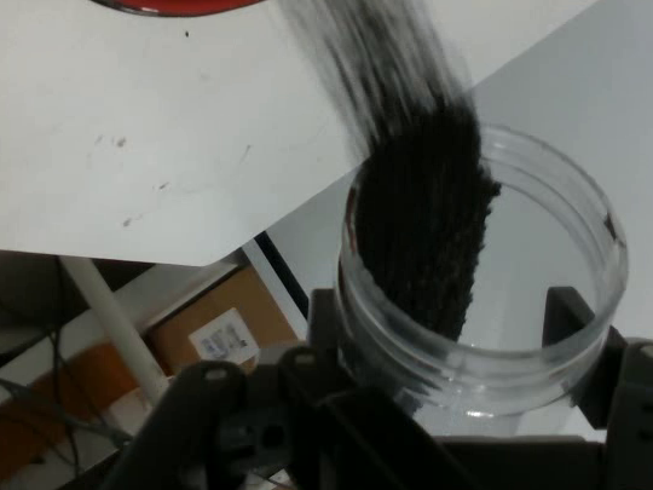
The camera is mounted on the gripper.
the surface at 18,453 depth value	1202 millimeters
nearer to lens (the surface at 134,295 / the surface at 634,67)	the surface at 634,67
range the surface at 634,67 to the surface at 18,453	1097 millimeters
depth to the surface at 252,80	439 millimeters
